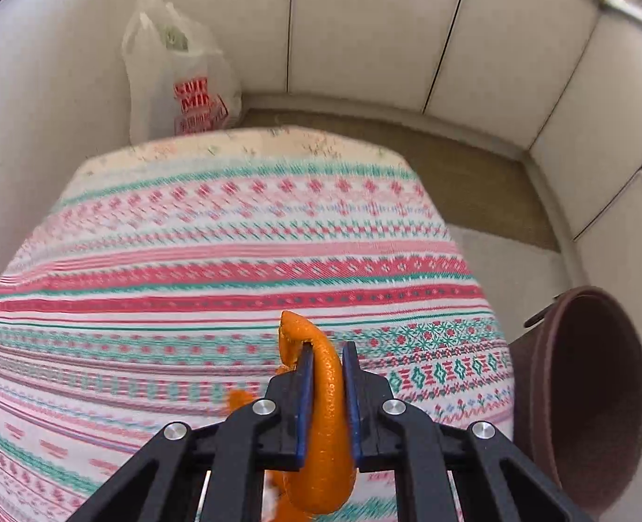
Tell me which of the surface at (525, 316) and the surface at (304, 401) is more distant from the lens.
the surface at (525, 316)
Tell me the distance from the camera to the surface at (424, 242). Give it in cm.
roughly 26.6 centimeters
Checking: how far is the surface at (277, 412) from my camera right now (cm)?
roughly 7.4 centimeters
Are the camera and the surface at (319, 211) more than 40 centimeters apart? True or false?
false
Assess if the surface at (273, 165) is at a larger distance from the camera than the surface at (458, 456). True or false?
true
